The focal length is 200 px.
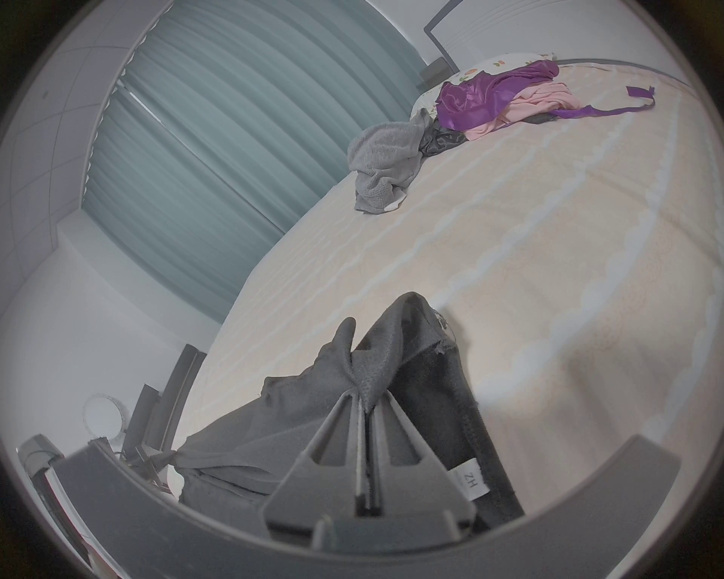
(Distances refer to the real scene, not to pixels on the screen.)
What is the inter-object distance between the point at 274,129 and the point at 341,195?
980 mm

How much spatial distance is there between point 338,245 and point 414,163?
0.226 meters

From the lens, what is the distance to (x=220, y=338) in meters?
0.762

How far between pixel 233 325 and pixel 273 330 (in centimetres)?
46.2

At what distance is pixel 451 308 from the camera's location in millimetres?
136

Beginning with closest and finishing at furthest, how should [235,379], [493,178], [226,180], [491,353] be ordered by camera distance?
[491,353]
[493,178]
[235,379]
[226,180]

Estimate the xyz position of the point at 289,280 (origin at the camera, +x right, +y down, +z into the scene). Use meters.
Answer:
(-0.173, -0.022, 0.456)

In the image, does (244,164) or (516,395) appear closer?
(516,395)

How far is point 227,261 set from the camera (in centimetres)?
165.2

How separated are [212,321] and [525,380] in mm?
2821

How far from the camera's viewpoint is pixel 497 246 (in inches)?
5.32

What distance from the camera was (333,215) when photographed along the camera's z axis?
0.559 meters

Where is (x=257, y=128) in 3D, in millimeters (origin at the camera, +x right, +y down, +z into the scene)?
(-726, -1128, 1025)

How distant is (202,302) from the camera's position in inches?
75.56

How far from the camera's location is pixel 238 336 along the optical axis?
519mm

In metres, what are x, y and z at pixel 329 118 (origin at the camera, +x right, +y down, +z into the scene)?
(-0.221, -1.168, 1.057)

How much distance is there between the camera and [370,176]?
30.0 centimetres

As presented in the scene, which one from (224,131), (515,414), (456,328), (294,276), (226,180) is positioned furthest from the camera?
(226,180)

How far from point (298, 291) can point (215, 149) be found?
1581 millimetres

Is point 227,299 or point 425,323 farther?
point 227,299

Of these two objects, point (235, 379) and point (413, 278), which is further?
point (235, 379)

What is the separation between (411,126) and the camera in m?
0.326

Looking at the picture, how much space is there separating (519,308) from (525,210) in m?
0.096
